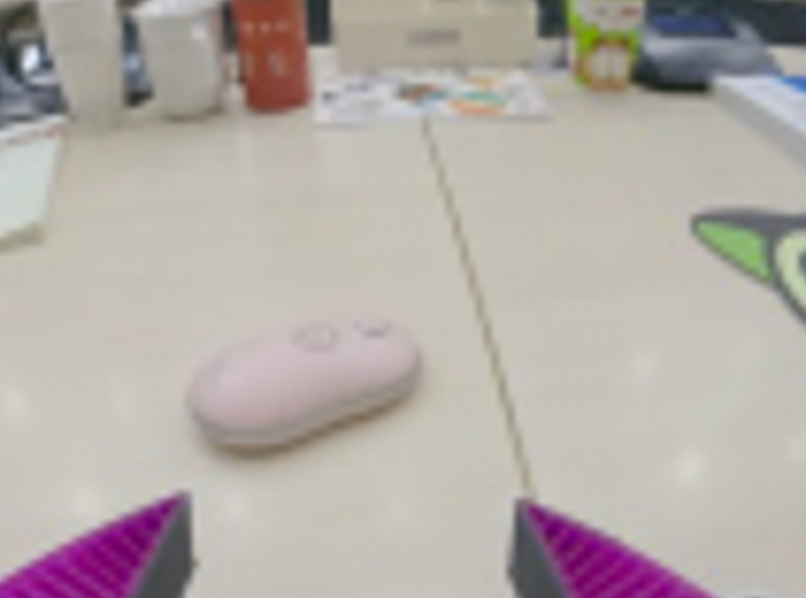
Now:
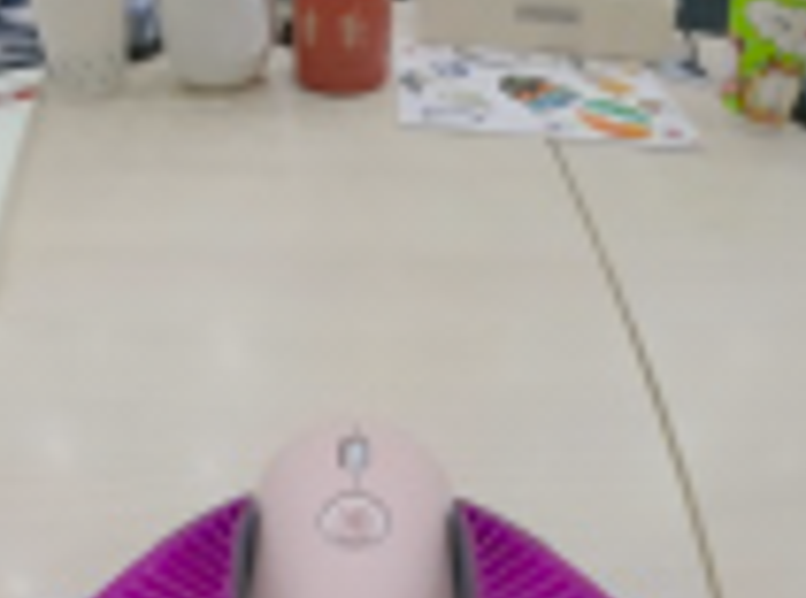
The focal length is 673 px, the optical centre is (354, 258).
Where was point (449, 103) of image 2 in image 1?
[353, 108]
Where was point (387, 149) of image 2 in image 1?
[305, 139]
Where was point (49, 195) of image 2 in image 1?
[79, 187]
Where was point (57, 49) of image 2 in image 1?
[76, 99]
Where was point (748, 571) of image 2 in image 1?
[517, 333]
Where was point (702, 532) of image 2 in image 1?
[483, 313]
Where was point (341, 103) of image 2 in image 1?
[277, 117]
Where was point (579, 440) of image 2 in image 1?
[404, 271]
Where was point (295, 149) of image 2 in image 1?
[243, 146]
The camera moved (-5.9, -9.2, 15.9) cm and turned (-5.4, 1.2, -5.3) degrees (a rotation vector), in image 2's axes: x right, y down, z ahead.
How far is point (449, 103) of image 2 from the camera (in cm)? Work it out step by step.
Same point in image 1: (353, 108)
Lens distortion: small
With the camera's turn undone = (353, 108) rotated by (5.4, -1.2, 5.3) degrees = (356, 40)
Parallax in x = 356 − 449 = -93 px
Pixels from centre = 356 − 354 = 2 px
Depth = (focal length × move right − pixels from centre × move ahead) / parallax = (673 × (-5.9) − 2 × 15.9) / (-93) = (-3970.7 − 31.8) / (-93) = -4002.5 / (-93) = 43.0 cm
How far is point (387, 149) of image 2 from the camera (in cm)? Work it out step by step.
Same point in image 1: (305, 139)
Lens distortion: small
With the camera's turn undone = (305, 139) rotated by (5.4, -1.2, 5.3) degrees = (304, 67)
Parallax in x = 304 − 387 = -83 px
Pixels from centre = 304 − 354 = -50 px
Depth = (focal length × move right − pixels from centre × move ahead) / parallax = (673 × (-5.9) − (-50) × 15.9) / (-83) = (-3970.7 − (-795)) / (-83) = -3175.7 / (-83) = 38.3 cm
